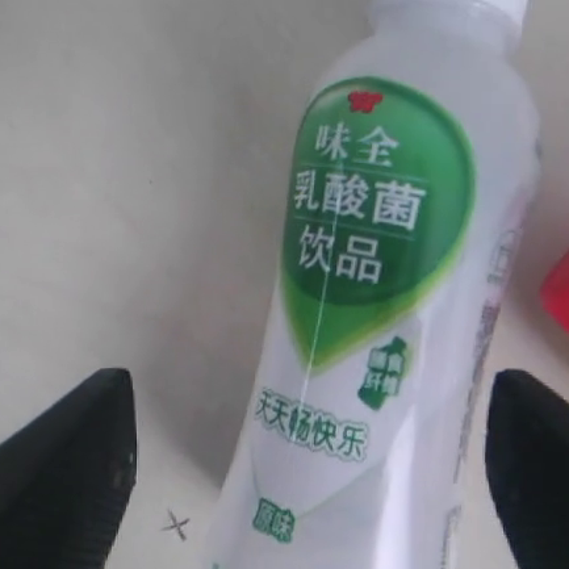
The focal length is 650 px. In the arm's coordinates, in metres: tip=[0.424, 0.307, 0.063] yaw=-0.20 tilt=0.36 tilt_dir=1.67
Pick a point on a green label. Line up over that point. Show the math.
Green label: at (380, 275)
Spot straight below the gripper: (316, 379)
Error right in the picture ≈ 0.014 m
Error up in the picture ≈ 0.023 m
Picture right, in the arm's axes = (cos(yaw), sin(yaw)) = (cos(-0.20), sin(-0.20)) = (0.980, -0.199)
Picture up, in the arm's axes = (-sin(yaw), cos(yaw)) = (0.199, 0.980)
Move = error right × picture right + error up × picture up = 0.014 × (0.980, -0.199) + 0.023 × (0.199, 0.980) = (0.018, 0.020) m
Goal = tip + move = (0.424, 0.307) + (0.018, 0.020) = (0.442, 0.327) m
Distance to move = √(0.018² + 0.020²) = 0.027 m
Lined up already (within 0.02 m)? 0.027 ≥ 0.02, so no
